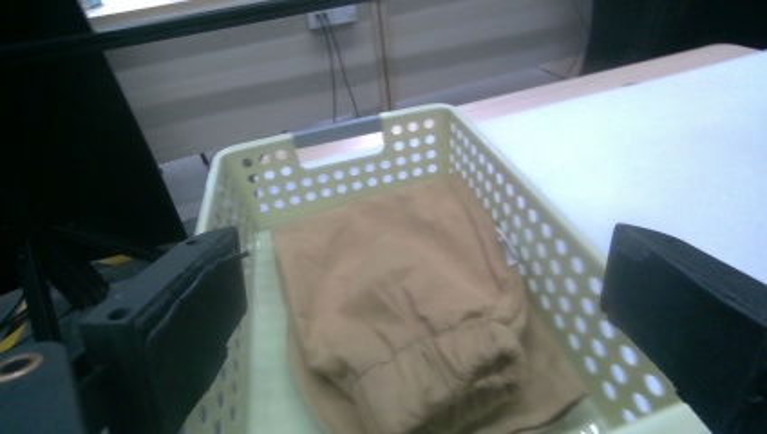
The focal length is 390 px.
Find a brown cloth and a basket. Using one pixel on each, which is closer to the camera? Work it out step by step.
Brown cloth: pixel (424, 357), depth ≈ 20.1 cm
Basket: pixel (266, 188), depth ≈ 35.3 cm
Comparison: 20.1 < 35.3
Closer: brown cloth
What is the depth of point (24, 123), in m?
0.96
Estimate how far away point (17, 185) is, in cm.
98.4
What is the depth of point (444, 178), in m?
0.35
